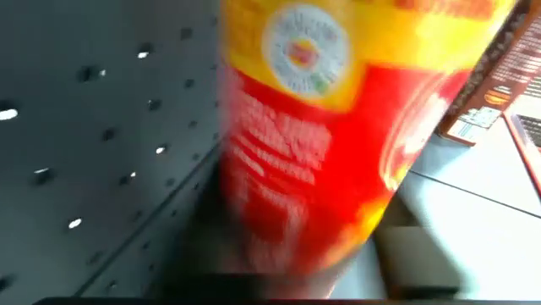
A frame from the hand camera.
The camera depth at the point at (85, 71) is 0.09 metres.
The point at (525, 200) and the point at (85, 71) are 0.38 metres apart.
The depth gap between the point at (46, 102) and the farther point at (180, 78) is 0.05 metres.
